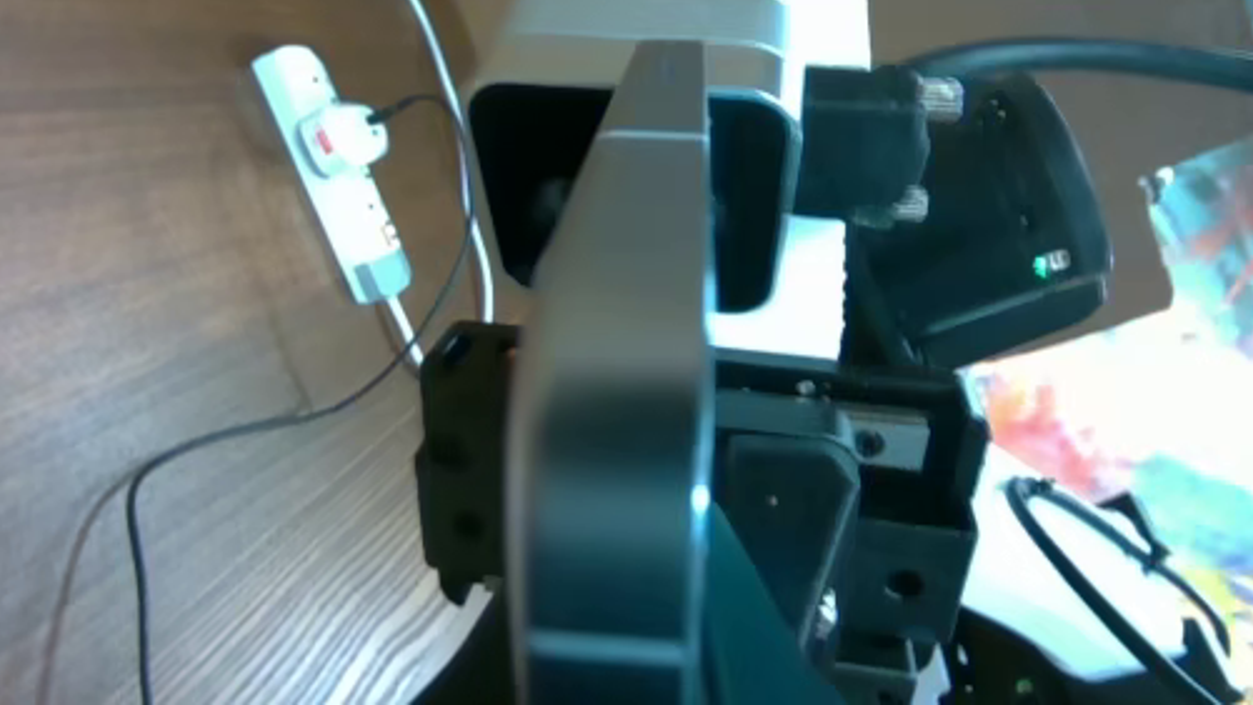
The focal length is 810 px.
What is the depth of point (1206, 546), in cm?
227.1
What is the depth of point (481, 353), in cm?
15.1
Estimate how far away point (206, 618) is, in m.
0.424
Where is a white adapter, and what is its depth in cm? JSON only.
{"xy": [338, 143], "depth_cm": 58.5}
